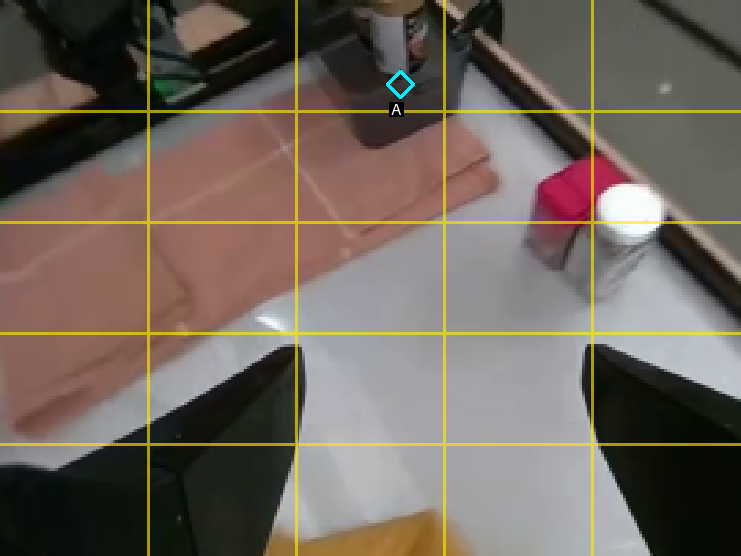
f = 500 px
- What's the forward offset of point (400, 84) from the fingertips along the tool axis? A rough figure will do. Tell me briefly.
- Looks like 43cm.
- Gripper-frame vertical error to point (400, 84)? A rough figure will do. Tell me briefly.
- That's 6cm up, gripper frame.
